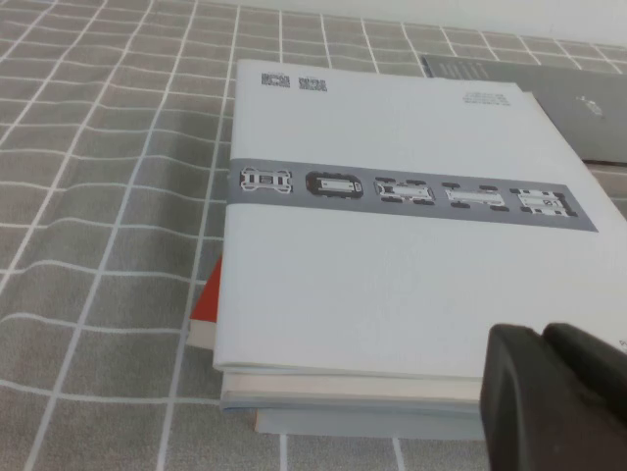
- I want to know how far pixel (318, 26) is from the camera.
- 692 mm
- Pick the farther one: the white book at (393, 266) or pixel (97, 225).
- pixel (97, 225)
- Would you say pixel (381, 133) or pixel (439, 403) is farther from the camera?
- pixel (381, 133)
